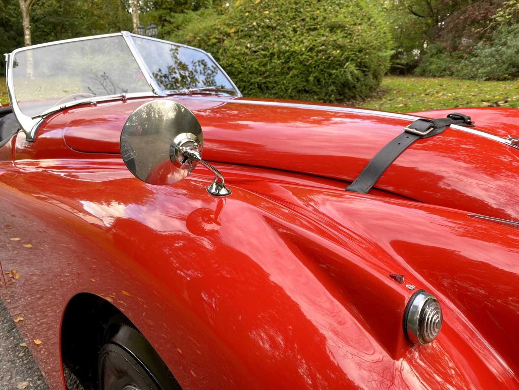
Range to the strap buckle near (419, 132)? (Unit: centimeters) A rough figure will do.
107
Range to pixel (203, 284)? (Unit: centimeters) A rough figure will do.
76
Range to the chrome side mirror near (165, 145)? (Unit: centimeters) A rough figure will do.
81
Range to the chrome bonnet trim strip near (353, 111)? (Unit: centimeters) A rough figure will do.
124
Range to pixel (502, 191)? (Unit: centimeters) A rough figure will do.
96
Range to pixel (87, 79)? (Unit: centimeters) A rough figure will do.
138
